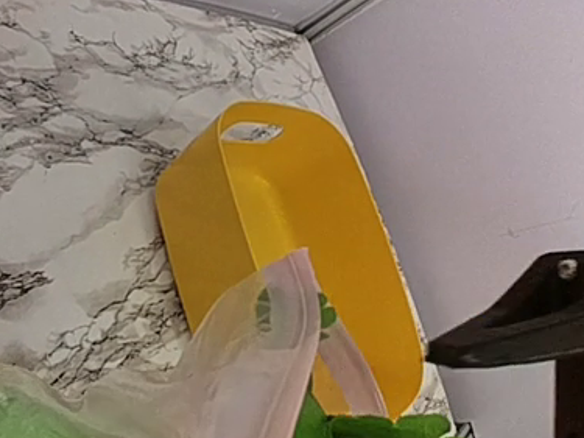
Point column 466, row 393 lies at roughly 81.0 cm from the camera.
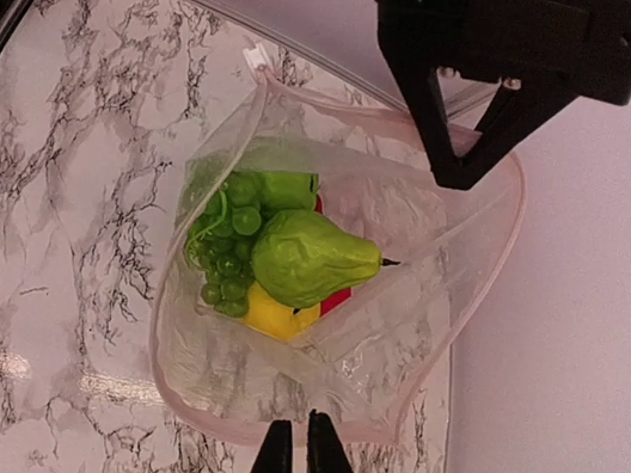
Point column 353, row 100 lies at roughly 62.8 cm from the camera.
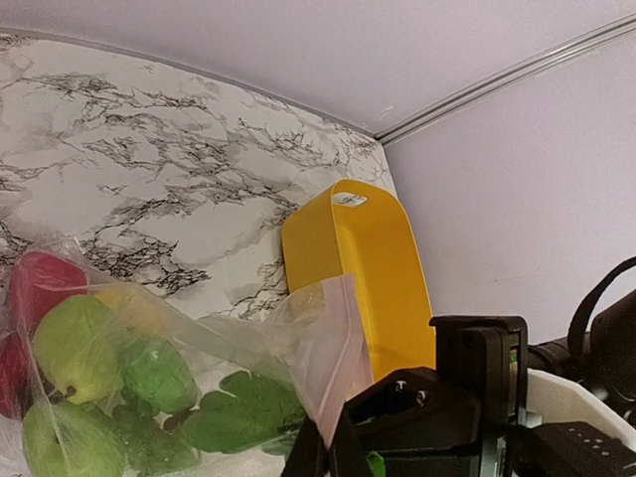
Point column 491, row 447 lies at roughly 10.8 cm from the camera.
